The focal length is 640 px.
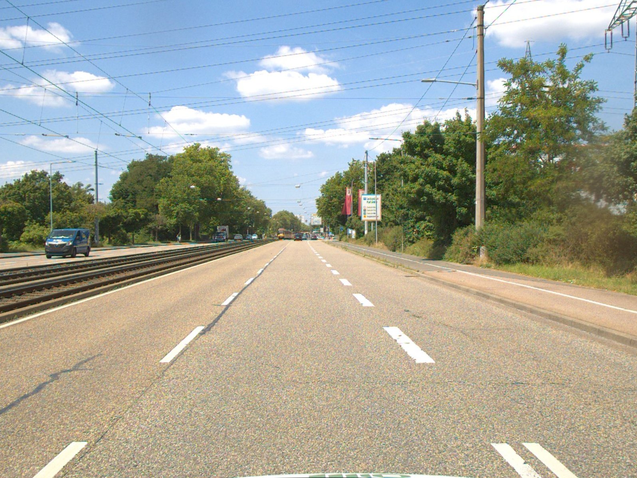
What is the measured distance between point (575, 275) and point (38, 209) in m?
67.7

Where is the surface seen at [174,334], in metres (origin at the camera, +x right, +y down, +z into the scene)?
(-2.19, 1.38, 9.80)

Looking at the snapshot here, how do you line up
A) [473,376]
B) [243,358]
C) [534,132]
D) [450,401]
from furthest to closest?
[534,132]
[243,358]
[473,376]
[450,401]

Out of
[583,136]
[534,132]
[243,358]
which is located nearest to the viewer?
[243,358]

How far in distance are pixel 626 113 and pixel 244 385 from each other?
49.0 feet

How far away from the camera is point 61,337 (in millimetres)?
9527

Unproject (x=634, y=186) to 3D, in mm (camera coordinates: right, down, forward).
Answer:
(9147, -1441, 18515)

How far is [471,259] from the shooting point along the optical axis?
2931cm

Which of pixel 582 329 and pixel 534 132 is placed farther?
pixel 534 132

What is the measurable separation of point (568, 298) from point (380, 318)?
17.1 feet

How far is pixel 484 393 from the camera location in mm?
6457

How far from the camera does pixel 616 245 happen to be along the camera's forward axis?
19.9 m

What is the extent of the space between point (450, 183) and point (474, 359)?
27851mm

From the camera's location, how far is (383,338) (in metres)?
9.54

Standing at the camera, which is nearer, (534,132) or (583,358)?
(583,358)

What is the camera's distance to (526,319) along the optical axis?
39.2ft

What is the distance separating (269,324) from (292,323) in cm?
40

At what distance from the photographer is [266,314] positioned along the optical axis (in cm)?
1225

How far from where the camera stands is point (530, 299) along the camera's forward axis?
14.3m

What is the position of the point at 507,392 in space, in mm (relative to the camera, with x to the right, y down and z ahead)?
(1888, 1460, 6418)

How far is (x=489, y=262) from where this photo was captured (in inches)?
1057

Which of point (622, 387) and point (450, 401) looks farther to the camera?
point (622, 387)

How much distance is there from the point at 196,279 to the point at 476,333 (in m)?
13.2
